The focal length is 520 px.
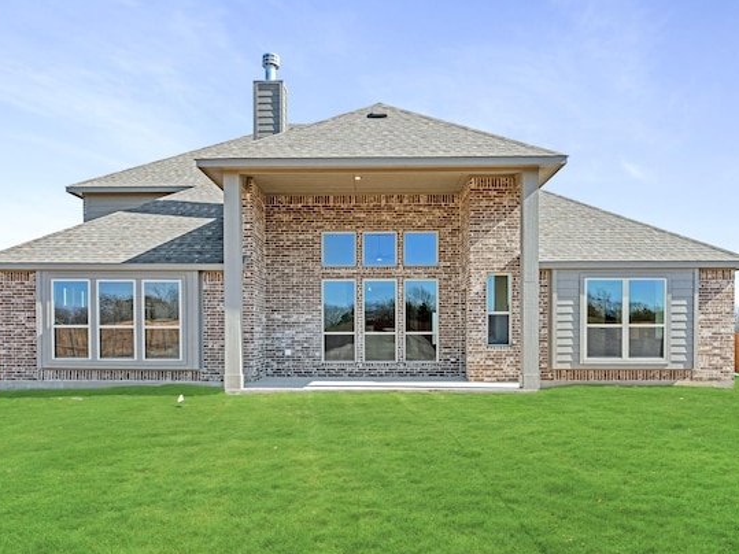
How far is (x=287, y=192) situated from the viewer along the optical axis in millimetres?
12819

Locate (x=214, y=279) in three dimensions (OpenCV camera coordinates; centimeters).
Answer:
(-343, 4, 1151)

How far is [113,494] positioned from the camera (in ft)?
16.3

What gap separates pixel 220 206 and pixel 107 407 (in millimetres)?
6804

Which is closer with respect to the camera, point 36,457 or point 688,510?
point 688,510

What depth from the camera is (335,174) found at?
11153 mm

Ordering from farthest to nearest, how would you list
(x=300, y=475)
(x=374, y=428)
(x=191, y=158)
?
(x=191, y=158), (x=374, y=428), (x=300, y=475)

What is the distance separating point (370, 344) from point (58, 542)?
9612 millimetres

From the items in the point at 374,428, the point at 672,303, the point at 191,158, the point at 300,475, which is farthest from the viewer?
the point at 191,158

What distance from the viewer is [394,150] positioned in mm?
10621

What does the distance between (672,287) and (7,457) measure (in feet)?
41.1

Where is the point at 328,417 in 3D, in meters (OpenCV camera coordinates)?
(-0.65, 2.23, 8.28)

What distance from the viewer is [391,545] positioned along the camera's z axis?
3.94m

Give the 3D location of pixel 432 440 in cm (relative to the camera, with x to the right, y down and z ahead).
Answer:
(82, 214, 684)

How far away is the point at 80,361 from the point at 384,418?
7.36 meters

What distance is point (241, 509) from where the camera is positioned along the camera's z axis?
4599 mm

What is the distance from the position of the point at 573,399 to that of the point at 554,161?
460 cm

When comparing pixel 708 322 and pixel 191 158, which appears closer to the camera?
pixel 708 322

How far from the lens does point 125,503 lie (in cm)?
475

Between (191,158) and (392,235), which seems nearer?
(392,235)

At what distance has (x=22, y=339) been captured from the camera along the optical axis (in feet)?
37.6

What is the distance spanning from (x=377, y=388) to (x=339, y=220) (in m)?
4.54

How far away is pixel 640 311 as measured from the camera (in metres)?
11.7
